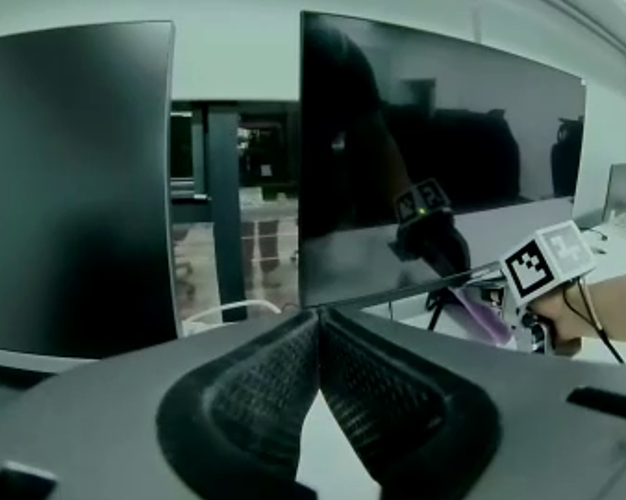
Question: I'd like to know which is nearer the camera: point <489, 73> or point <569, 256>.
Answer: Point <569, 256> is closer to the camera.

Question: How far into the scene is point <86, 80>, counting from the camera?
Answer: 7.0 in from the camera.

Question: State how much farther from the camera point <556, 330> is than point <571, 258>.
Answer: 1.8 in more distance.

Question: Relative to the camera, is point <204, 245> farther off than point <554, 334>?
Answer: yes

